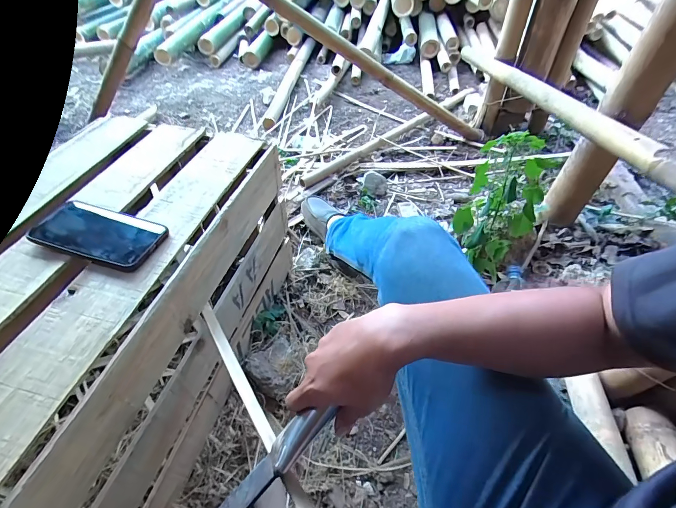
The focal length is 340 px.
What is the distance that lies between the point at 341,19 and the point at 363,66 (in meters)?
0.978

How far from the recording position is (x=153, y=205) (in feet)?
1.652

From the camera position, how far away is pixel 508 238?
72.6 cm

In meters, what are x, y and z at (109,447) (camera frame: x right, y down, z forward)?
(-0.248, 0.210, 0.372)

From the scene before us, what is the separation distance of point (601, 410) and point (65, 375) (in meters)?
0.728

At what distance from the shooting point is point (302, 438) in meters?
0.324

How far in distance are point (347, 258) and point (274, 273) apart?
0.215 meters

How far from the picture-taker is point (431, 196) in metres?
1.073

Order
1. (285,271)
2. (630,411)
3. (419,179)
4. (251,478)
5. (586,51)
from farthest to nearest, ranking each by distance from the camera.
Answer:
1. (586,51)
2. (419,179)
3. (285,271)
4. (630,411)
5. (251,478)

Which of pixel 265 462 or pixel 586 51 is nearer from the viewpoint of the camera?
pixel 265 462

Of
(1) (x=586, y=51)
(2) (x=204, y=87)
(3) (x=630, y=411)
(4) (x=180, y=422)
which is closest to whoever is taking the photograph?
(4) (x=180, y=422)

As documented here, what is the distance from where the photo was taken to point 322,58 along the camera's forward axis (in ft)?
5.997

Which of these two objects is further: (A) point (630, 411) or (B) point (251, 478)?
(A) point (630, 411)

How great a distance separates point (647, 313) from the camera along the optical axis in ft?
0.885

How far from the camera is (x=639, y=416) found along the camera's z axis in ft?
1.857

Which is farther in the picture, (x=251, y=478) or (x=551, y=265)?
(x=551, y=265)

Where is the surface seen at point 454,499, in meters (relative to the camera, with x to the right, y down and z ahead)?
(0.115, 0.242, 0.339)

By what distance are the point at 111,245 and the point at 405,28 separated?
70.76 inches

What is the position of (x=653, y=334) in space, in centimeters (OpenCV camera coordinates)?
(24.8, 6.3, 26.9)

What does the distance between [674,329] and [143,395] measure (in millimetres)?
513

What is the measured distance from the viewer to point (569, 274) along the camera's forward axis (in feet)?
2.454

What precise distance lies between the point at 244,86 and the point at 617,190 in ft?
5.270

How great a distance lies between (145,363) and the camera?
402 mm
